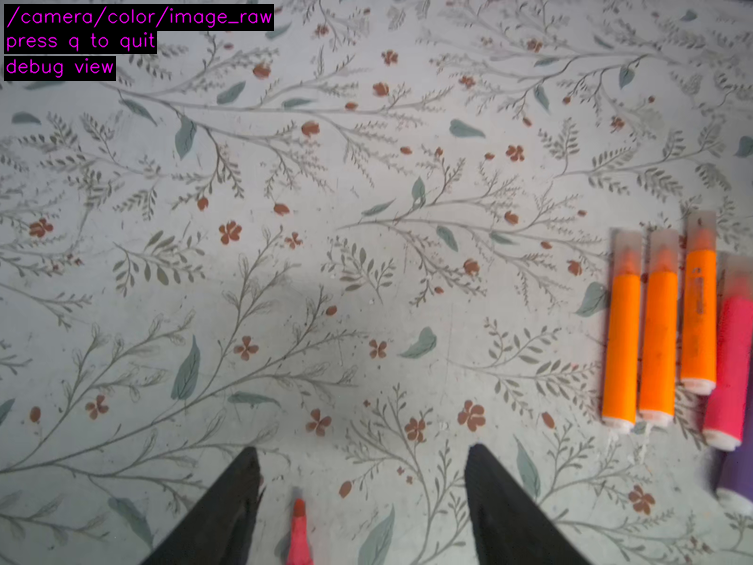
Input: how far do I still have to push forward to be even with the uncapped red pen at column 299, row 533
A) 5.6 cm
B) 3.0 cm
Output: B
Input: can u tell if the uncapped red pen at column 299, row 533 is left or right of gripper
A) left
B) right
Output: A
